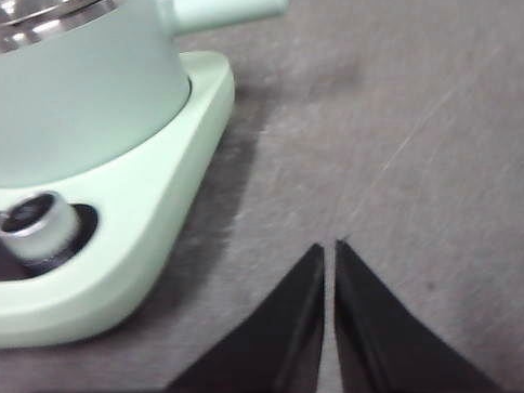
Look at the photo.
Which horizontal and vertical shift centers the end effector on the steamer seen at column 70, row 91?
14.1cm to the left, 0.1cm up.
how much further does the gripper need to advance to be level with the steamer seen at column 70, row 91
15.7cm.
